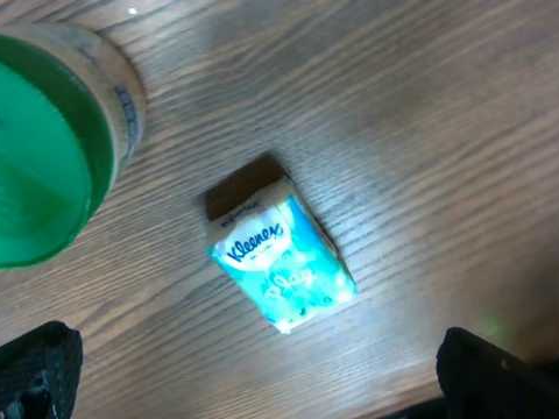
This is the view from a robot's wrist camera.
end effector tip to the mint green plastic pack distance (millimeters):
91
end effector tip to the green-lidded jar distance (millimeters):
83
